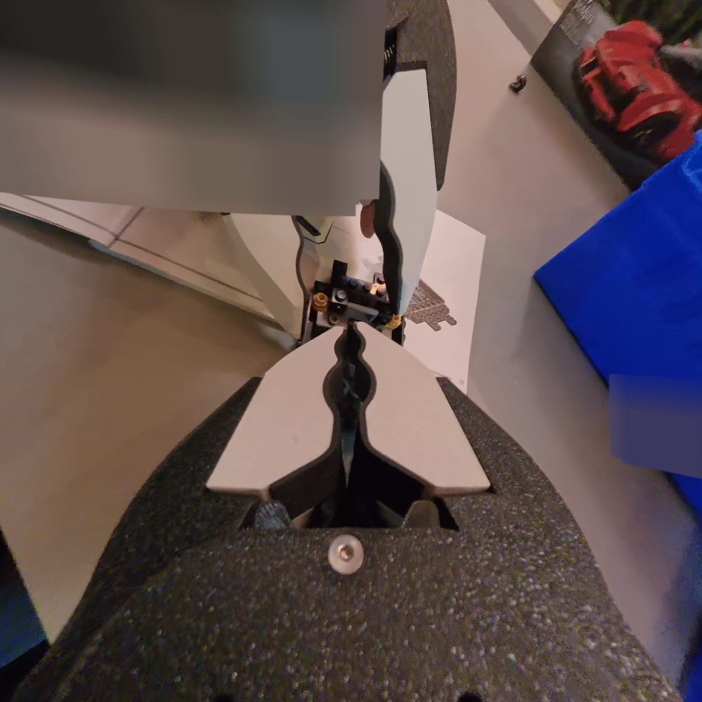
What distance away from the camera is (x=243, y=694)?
1.45 inches

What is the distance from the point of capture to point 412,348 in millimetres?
170

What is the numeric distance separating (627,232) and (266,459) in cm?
22.4

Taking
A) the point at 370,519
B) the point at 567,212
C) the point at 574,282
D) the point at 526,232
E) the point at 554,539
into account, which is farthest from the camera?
the point at 567,212

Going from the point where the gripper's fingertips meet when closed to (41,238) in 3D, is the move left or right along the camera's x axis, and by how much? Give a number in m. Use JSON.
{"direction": "left", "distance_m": 0.132}

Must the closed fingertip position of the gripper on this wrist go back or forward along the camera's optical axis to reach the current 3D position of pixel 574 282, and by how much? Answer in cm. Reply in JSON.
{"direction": "forward", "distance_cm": 5.9}

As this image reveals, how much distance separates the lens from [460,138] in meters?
0.26

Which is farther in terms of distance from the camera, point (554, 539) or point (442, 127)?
point (442, 127)

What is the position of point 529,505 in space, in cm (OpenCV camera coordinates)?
(3.6, 3.2, 6.0)

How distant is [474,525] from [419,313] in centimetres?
13.7

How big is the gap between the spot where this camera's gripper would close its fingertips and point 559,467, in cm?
15.4

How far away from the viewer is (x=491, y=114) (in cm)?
28.6

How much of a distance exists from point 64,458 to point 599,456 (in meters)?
0.28

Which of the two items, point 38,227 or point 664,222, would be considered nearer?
point 38,227

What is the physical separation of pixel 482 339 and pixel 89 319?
205 mm

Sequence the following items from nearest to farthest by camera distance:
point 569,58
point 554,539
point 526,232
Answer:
point 554,539, point 526,232, point 569,58

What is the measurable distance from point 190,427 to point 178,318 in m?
0.05

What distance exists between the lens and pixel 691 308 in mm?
157

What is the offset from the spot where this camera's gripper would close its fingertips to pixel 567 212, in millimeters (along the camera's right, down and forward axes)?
(203, -119, 130)

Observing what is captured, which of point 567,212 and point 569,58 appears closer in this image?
point 567,212

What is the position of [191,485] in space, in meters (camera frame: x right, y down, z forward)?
(-0.035, 0.030, 0.064)

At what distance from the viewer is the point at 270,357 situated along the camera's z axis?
142mm

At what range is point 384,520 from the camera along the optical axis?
134mm

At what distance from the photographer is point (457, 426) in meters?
0.08

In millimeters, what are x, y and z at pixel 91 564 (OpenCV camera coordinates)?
(-88, 72, 100)

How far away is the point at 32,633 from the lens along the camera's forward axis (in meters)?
0.16

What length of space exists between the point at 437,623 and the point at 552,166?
1.258 ft
